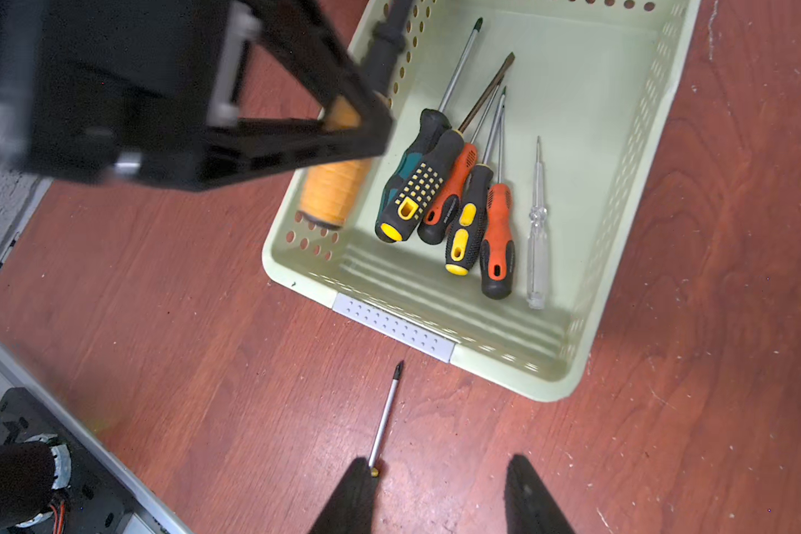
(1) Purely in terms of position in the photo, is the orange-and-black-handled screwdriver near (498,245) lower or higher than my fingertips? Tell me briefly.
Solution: In the photo, the orange-and-black-handled screwdriver near (498,245) appears higher than the fingertips.
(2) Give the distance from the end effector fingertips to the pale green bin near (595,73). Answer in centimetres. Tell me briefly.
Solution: My estimate: 31.6 cm.
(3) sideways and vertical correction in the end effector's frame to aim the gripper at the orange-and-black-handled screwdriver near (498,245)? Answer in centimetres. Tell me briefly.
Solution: It's 3.5 cm right and 2.0 cm down.
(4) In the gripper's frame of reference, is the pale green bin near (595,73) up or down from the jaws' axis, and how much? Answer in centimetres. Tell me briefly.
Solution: It's 8.4 cm up in the gripper's frame.
